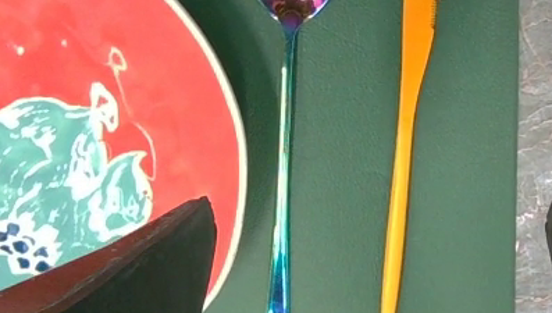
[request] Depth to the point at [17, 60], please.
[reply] 27.4 centimetres
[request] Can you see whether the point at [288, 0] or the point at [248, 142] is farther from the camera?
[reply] the point at [248, 142]
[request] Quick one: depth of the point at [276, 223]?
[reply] 29.3 centimetres
